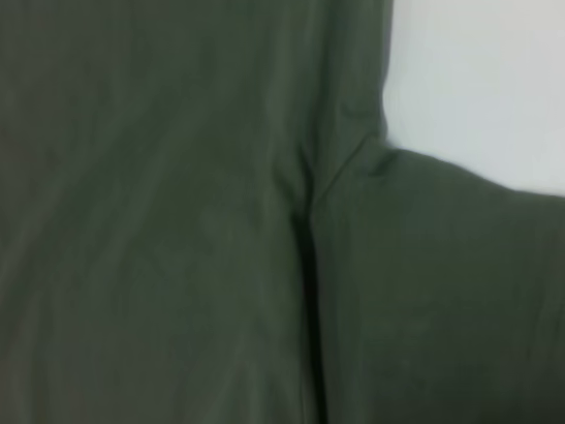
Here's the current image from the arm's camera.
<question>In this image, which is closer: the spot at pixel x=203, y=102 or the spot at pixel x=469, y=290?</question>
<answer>Should be the spot at pixel x=469, y=290.</answer>
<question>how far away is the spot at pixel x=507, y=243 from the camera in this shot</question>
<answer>Roughly 20.5 cm.</answer>
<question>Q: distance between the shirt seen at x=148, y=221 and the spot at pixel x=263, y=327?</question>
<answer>They're about 7.7 cm apart.</answer>
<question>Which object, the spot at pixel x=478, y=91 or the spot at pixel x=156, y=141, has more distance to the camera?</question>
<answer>The spot at pixel x=156, y=141, I'd say.</answer>
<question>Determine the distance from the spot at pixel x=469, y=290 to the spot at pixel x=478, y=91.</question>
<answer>They're about 7.2 cm apart.</answer>
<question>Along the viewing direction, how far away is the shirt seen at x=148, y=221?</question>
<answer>Somewhere near 27.7 cm.</answer>
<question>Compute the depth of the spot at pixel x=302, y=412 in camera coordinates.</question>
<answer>Looks like 22.0 cm.</answer>
